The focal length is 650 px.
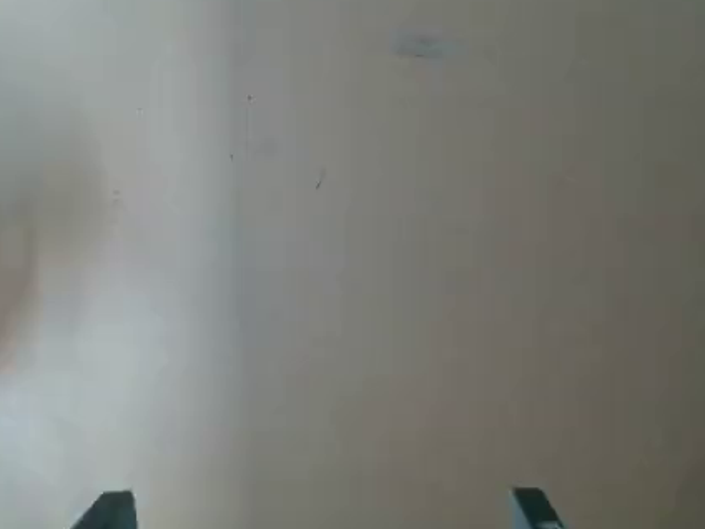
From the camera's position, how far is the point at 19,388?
2.115 ft

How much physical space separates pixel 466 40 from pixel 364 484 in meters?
0.441

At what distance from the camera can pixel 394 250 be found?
61.5 cm

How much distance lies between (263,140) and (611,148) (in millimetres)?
325

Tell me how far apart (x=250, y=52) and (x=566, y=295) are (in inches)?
14.77

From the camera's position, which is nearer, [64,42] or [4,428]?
[64,42]

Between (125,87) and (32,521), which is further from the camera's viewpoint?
(32,521)

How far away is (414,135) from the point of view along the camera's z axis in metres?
0.600

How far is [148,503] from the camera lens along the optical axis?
65.8 cm

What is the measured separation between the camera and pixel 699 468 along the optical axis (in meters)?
0.636

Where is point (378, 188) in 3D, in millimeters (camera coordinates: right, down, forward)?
(24, -71, 608)

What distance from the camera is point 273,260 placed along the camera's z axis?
24.40 inches

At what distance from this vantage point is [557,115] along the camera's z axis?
593mm

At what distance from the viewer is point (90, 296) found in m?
0.630

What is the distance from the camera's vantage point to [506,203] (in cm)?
60.6

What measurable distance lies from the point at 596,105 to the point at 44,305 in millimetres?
561

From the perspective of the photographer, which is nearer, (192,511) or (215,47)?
(215,47)

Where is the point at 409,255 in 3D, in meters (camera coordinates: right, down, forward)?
(0.055, -0.009, 0.615)

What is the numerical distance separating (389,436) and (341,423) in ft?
0.164

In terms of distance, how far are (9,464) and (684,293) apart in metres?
0.694

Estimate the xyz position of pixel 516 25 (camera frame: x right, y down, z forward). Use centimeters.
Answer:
(14.9, -21.7, 58.4)
